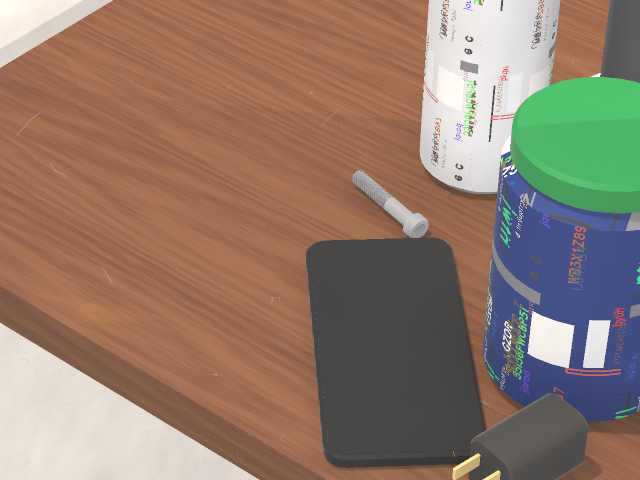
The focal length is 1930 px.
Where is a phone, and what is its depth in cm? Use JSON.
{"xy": [391, 353], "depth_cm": 90.0}
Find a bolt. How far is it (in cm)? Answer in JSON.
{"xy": [392, 206], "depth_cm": 98.4}
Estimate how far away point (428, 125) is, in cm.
99.7
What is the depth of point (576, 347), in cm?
84.3
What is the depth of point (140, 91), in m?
1.075
